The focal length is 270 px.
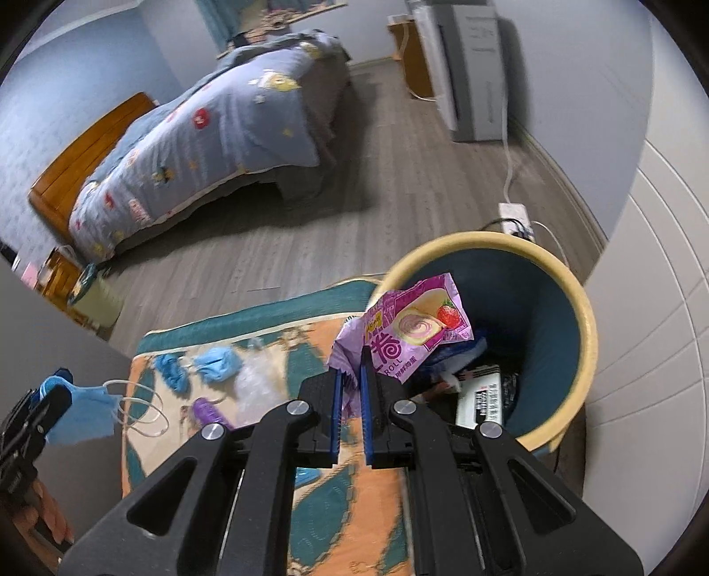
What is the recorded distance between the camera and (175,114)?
29.15 inches

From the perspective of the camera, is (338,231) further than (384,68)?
No

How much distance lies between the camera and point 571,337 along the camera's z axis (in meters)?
0.229

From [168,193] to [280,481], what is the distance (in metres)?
1.201

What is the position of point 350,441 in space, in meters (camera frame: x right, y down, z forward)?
(0.000, 0.153, 0.245)

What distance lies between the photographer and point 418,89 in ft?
3.967

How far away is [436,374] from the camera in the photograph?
0.403 metres

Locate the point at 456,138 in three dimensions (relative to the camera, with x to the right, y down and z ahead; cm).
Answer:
(41.0, -58.8, 88.5)

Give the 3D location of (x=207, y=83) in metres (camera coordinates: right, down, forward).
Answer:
(-0.551, -0.792, 0.708)

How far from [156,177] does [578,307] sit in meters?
1.307

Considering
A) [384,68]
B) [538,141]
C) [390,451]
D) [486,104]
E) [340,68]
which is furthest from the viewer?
[384,68]

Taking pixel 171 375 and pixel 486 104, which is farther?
pixel 486 104

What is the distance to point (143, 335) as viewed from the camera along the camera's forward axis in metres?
0.851

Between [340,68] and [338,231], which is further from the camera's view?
[340,68]

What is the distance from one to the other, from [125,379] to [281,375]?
533 millimetres

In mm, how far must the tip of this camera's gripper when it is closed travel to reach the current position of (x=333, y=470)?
180

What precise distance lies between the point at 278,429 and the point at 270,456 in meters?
0.011

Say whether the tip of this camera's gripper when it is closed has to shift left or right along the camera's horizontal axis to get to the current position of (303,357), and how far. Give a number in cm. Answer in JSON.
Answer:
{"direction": "left", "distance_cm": 5.7}

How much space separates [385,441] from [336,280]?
628mm

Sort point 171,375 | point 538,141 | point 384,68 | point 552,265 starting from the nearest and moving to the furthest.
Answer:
point 552,265 → point 171,375 → point 538,141 → point 384,68

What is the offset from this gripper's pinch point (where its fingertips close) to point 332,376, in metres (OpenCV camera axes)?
(-0.008, -0.005, -0.035)

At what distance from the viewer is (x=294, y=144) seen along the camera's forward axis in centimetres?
69.9

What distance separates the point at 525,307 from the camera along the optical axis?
32.9 centimetres

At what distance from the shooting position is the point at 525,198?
0.646 m

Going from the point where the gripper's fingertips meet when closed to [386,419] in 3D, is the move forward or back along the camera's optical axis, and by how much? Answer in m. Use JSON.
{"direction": "back", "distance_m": 0.053}

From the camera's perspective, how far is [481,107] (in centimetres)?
74.2

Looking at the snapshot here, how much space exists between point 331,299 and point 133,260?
1.610 meters
